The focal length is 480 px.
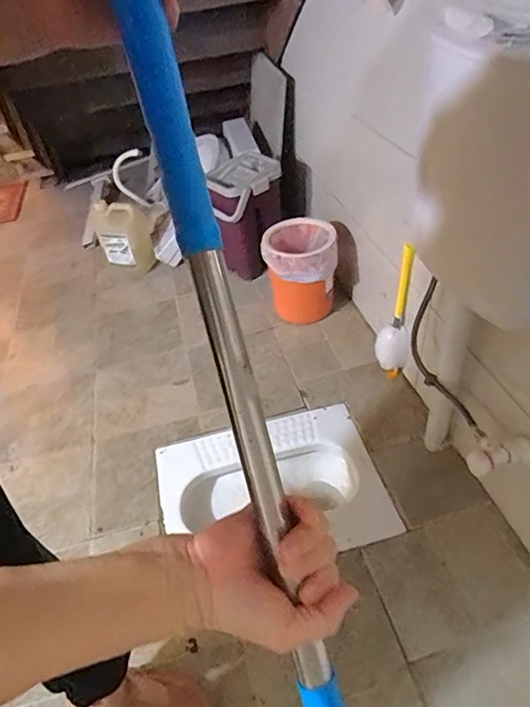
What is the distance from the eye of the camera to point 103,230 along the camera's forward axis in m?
1.759

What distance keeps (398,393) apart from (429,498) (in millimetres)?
320

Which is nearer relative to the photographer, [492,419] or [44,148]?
[492,419]

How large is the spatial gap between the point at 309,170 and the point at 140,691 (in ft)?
5.185

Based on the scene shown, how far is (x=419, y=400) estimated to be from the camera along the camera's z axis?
1.302 meters

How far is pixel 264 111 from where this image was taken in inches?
72.33

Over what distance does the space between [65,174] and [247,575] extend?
241.4 cm

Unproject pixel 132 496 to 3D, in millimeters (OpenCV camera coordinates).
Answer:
(-331, 358, 1210)

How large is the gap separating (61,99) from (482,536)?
7.552ft

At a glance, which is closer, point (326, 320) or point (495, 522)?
point (495, 522)

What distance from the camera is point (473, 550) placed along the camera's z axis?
3.315ft

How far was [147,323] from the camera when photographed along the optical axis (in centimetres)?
168.8

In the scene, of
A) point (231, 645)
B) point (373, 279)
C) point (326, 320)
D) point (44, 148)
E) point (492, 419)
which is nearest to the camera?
point (231, 645)

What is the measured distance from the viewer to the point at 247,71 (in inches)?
71.22

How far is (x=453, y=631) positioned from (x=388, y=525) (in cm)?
23.4

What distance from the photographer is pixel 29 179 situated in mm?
2320

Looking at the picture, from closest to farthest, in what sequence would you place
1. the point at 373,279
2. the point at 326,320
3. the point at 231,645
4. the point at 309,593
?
the point at 309,593 < the point at 231,645 < the point at 373,279 < the point at 326,320

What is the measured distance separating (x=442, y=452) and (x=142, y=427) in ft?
2.601

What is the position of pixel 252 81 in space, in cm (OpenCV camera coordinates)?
(-4.9, -103.5, 184.8)

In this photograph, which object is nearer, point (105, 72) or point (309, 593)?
point (309, 593)

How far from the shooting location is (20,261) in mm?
2269

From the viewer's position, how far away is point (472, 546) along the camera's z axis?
40.00 inches

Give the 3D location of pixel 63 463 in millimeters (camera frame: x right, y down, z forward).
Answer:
(-527, 288, 1268)
